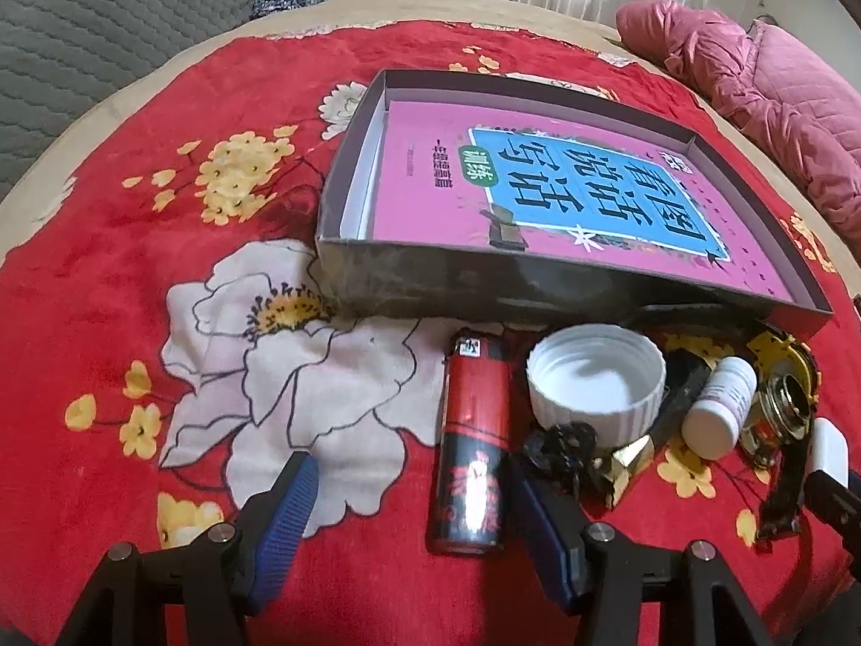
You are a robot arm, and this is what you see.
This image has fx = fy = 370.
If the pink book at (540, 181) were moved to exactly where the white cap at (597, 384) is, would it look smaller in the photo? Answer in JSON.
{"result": "no"}
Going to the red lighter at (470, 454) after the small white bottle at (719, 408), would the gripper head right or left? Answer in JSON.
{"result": "left"}
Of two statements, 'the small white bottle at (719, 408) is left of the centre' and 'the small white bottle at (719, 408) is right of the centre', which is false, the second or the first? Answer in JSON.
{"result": "the first"}
